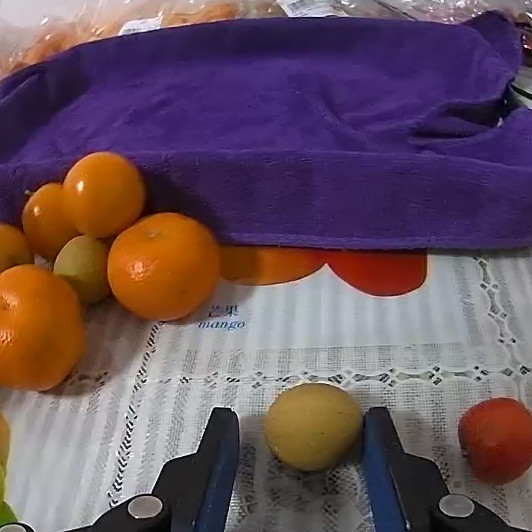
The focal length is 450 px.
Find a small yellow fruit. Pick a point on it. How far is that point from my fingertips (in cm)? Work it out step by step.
Where the fingertips would meet: at (302, 430), depth ≈ 12.9 cm
Small yellow fruit: at (313, 425), depth ≈ 11.0 cm
Ahead = object depth − fingertip depth = 11.0 − 12.9 = -1.9 cm
Right of the fingertips ≈ 0.2 cm
Down from the fingertips ≈ -0.7 cm
Distance = √(ahead² + right² + down²) = √((-1.9)² + 0.2² + (-0.7)²) = 2.0 cm
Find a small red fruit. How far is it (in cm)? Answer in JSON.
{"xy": [500, 440], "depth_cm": 10.7}
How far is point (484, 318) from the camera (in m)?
0.150
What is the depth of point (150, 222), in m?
0.150
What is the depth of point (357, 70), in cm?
28.2
